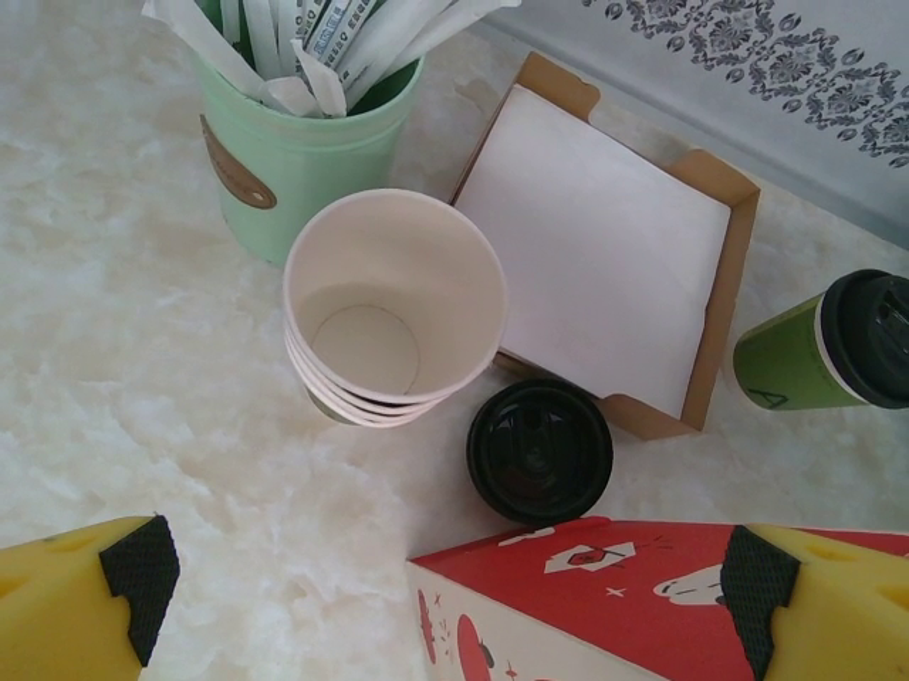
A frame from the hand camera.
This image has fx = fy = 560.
In the camera view, which horizontal direction from the gripper is the black lid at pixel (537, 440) in?

right

Does shifting the shallow cardboard box at pixel (702, 170) leftward increase its distance from the gripper?

nope

So in this frame, is the gripper off to the left or the right of the pale green cup?

right

If the pale green cup were slid to the black lid, which way would it move in the image, down or up?

down

The shallow cardboard box at pixel (702, 170) stays where it is. Does the black lid need to move up or down in the image to get there?

up

The shallow cardboard box at pixel (702, 170) doesn't move, so does the pale green cup have to travel farther from the camera or closer to the camera to get to it?

farther

